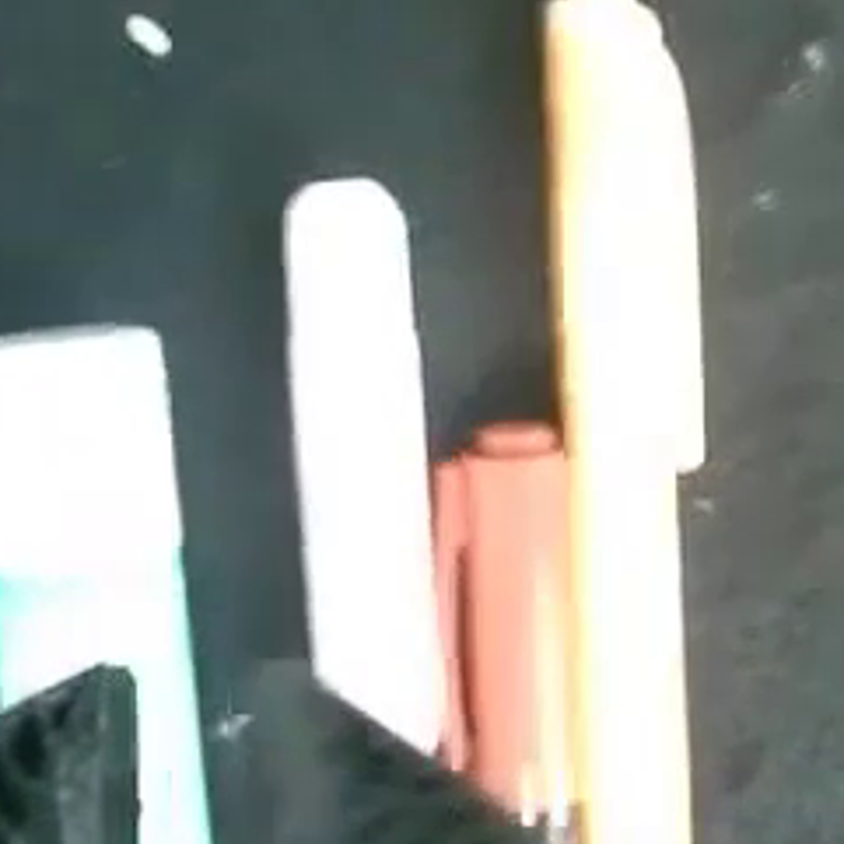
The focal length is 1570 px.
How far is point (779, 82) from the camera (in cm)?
18.0
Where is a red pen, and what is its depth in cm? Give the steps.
Position in the image: (506, 562)
Opposite edges: (443, 621), (562, 621)
Size in the image = 562 - 443 = 119 px
Physical size: about 1.3 cm
Depth = focal length * physical size / size in the image = 1570 * 1.3 / 119 = 17.2 cm
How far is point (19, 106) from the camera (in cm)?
16.9
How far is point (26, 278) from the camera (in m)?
0.172
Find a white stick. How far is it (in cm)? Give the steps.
Position in the image: (358, 425)
Opposite edges: (295, 472), (427, 462)
Size in the image = sqrt((427 - 295)^2 + (472 - 462)^2) = 132 px
Physical size: about 1.5 cm
Depth = focal length * physical size / size in the image = 1570 * 1.5 / 132 = 17.8 cm
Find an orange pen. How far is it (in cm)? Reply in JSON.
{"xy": [621, 351], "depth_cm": 17.2}
